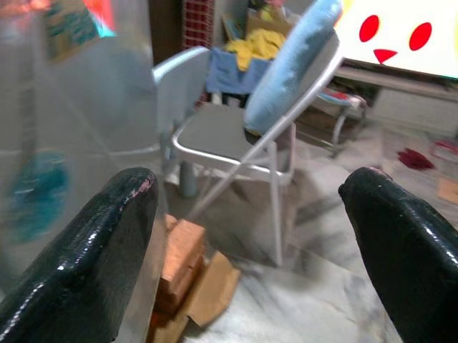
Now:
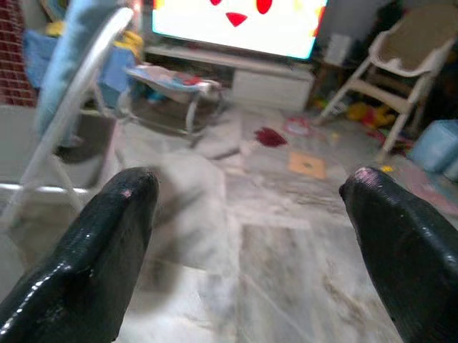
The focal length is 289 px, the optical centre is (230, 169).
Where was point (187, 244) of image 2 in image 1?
[331, 243]
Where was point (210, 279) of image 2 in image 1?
[355, 279]
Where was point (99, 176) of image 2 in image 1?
[289, 165]
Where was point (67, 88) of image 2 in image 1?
[283, 92]
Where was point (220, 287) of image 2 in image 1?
[364, 290]
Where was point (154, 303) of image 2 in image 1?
[303, 285]
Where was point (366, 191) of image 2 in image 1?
on the gripper
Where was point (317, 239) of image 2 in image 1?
out of view
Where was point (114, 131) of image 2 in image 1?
[292, 131]
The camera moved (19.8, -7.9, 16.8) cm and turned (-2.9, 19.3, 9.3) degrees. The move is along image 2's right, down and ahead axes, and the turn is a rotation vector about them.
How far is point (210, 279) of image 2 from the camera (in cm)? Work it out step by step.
Match in image 1: (355, 279)
Lens distortion: small
Corrected for the turn = (355, 279) rotated by (2.9, -19.3, -9.3) degrees = (263, 242)
Shift in x = 263 − 210 = 53 px
Pixels from centre = 263 − 230 = 33 px
Depth = (focal length × move right − pixels from centre × move ahead) ÷ shift = (289 × 19.8 − 33 × 16.8) ÷ 53 = (5722.2 − 554.4) ÷ 53 = 5167.8 ÷ 53 = 97.5 cm
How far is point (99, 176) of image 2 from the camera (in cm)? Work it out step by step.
Match in image 1: (289, 165)
Lens distortion: small
Corrected for the turn = (289, 165) rotated by (2.9, -19.3, -9.3) degrees = (188, 149)
Shift in x = 188 − 99 = 89 px
Pixels from centre = 188 − 230 = -42 px
Depth = (focal length × move right − pixels from centre × move ahead) ÷ shift = (289 × 19.8 − (-42) × 16.8) ÷ 89 = (5722.2 − (-705.6)) ÷ 89 = 6427.8 ÷ 89 = 72.2 cm
